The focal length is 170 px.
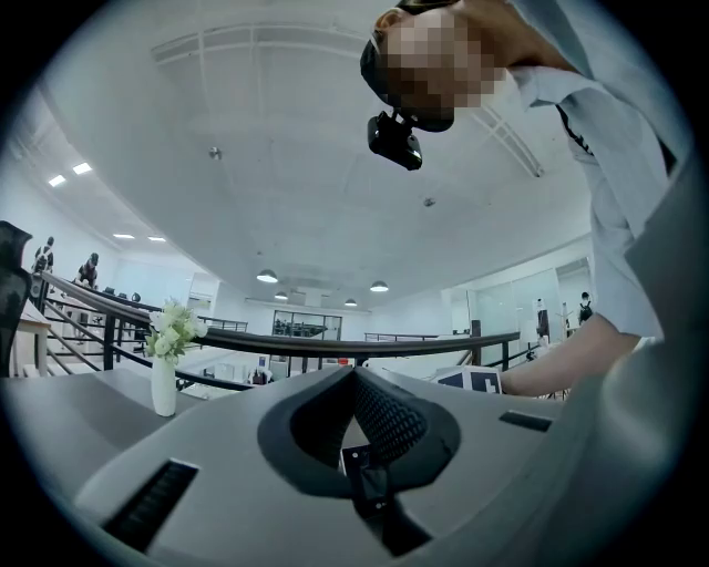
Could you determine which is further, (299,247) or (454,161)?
(299,247)

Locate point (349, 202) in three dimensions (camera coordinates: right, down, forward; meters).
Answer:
(-0.114, -1.619, 3.136)

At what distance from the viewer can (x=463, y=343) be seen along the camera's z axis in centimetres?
92.7

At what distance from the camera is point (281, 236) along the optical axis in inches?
165.02

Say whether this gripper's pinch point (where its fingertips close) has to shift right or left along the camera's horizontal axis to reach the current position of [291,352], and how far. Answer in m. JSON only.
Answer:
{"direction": "left", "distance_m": 0.272}

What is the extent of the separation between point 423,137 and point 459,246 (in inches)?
99.66

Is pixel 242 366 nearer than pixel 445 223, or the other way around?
pixel 445 223

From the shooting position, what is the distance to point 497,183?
2.21m

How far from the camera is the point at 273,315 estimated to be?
20.315ft

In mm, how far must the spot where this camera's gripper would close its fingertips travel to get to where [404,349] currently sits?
783

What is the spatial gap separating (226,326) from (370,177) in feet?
19.14

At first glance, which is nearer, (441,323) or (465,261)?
(465,261)

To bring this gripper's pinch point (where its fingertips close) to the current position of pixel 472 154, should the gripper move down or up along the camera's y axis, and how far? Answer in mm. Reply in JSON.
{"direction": "up", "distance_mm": 2026}

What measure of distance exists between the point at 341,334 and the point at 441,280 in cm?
428.5

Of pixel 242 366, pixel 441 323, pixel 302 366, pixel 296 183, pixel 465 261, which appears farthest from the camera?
pixel 302 366

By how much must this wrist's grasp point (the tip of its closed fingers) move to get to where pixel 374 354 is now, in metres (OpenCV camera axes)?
(0.085, 0.286, 0.645)

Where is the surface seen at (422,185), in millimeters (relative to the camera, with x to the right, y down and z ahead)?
(1198, -1748, 2622)

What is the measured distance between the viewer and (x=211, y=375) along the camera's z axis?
5.56 meters

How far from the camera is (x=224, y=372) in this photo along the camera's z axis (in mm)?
5574

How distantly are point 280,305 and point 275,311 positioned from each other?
0.35 meters

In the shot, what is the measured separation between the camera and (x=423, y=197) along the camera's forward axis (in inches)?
113.20

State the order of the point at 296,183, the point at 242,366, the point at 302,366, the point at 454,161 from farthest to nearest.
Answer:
the point at 302,366 > the point at 242,366 > the point at 296,183 > the point at 454,161

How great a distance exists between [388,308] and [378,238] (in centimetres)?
324.3

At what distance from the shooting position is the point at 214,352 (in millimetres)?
3754

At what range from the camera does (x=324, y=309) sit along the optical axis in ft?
21.97

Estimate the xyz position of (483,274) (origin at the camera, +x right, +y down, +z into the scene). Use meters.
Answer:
(2.650, -0.194, 2.976)

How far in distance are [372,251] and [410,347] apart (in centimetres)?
421.7
